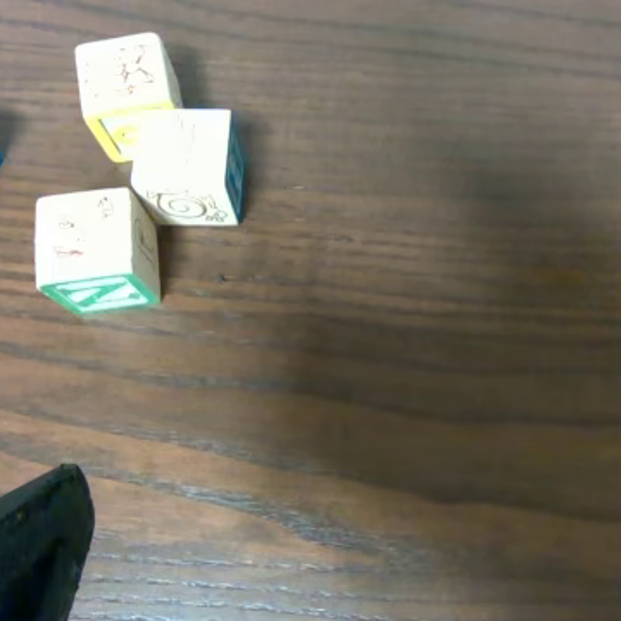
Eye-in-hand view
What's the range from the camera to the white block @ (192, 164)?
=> Somewhere near 180 millimetres.
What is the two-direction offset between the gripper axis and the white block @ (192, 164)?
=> You'd go 54 millimetres left and 38 millimetres up.
